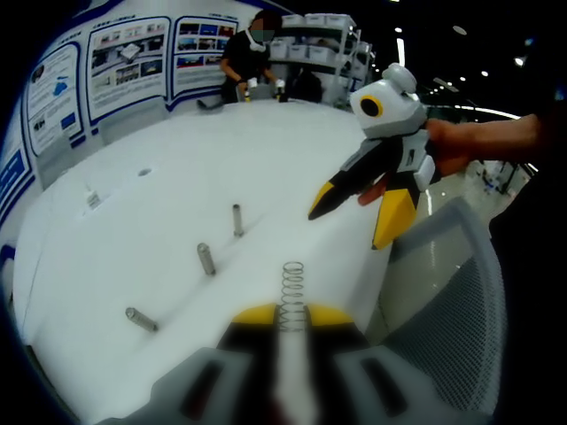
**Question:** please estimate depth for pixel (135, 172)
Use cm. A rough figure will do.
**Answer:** About 40cm

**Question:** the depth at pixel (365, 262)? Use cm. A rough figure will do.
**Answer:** About 28cm

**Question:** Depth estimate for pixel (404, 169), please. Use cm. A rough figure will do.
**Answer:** About 13cm

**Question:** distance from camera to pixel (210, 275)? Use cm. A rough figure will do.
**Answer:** About 23cm

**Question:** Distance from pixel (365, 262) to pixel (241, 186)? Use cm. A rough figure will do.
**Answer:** About 29cm

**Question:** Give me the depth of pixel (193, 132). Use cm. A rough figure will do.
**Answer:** About 64cm

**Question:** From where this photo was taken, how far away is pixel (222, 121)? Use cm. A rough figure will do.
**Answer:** About 76cm

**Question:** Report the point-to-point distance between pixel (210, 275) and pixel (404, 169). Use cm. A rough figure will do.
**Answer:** About 26cm

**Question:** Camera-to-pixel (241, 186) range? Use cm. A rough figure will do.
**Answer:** About 39cm

